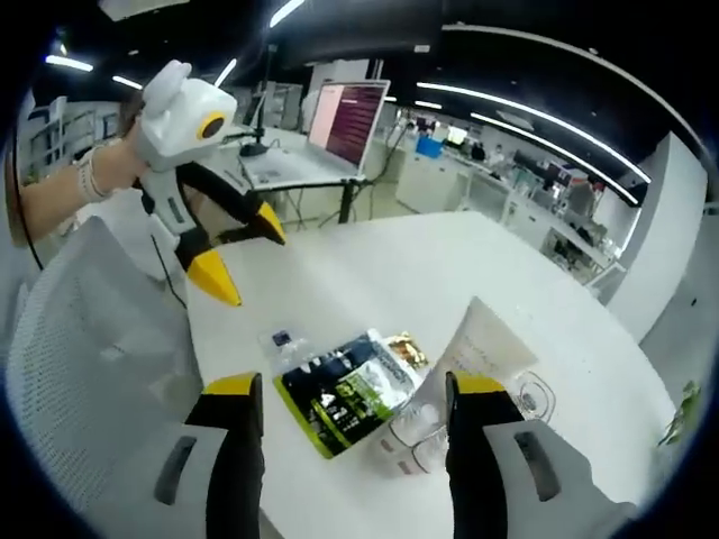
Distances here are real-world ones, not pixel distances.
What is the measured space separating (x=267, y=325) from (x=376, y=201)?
9.512 ft

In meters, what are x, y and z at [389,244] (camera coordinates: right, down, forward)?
(0.081, -0.064, 0.573)

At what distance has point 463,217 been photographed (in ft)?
2.945

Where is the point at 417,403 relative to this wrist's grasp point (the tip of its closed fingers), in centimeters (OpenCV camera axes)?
(3.3, 4.1, 2.2)

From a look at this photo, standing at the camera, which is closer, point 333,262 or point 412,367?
point 412,367

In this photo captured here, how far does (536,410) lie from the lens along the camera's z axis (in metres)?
0.095

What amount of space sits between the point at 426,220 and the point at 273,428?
0.726 meters

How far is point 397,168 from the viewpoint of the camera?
11.693ft

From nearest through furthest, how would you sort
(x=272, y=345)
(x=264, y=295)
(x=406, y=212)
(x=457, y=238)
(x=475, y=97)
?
(x=272, y=345) < (x=264, y=295) < (x=457, y=238) < (x=406, y=212) < (x=475, y=97)

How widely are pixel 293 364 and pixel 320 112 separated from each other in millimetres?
709

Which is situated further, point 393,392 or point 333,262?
point 333,262

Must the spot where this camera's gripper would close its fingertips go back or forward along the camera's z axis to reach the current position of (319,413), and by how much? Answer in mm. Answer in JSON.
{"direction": "forward", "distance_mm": 98}

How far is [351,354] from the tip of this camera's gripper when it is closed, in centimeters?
18.0

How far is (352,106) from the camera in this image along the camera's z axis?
0.503 meters

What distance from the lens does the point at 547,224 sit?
63.98 inches

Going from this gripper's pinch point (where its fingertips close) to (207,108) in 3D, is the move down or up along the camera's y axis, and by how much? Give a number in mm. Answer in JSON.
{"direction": "up", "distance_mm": 170}

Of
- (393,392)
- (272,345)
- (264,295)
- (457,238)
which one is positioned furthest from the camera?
(457,238)

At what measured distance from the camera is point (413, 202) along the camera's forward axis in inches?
112.79

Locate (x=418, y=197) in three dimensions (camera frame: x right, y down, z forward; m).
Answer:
(0.775, -0.912, 2.781)

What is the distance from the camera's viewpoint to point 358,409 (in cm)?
23.7

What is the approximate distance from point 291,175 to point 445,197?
235.4 centimetres

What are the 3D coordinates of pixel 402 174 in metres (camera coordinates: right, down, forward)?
(0.617, -1.264, 2.913)

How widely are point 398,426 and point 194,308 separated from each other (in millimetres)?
324

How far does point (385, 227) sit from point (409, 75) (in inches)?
209.38

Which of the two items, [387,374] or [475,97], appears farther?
[475,97]

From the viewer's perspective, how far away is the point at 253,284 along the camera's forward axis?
373 millimetres

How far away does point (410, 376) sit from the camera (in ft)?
0.930
